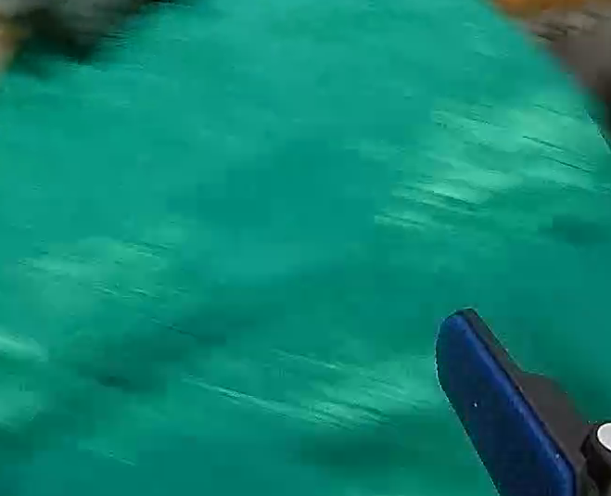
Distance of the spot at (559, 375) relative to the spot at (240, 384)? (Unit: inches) approx. 4.4 in
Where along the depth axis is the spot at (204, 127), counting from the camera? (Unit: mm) approx. 222 mm
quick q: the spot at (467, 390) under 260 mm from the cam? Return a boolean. true
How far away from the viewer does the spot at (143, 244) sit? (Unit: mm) approx. 186 mm
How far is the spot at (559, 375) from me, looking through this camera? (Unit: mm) approx. 184 mm
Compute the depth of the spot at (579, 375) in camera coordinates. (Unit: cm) approx. 18.6 cm
